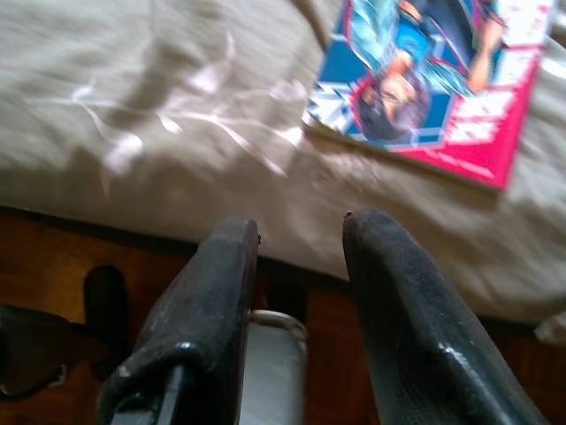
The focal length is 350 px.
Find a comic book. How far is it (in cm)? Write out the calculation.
Position in the image: (433, 80)
Opposite edges: (330, 37), (530, 96)
Size in pixels = √((530 − 330)² + (96 − 37)²) = 209 px
Real size ≈ 15.0 cm
Distance = focal length × real size ÷ size in pixels = 350 × 15.0 ÷ 209 = 25.1 cm
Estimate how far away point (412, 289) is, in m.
0.062
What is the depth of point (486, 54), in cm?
25.6
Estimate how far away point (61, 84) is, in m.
0.248
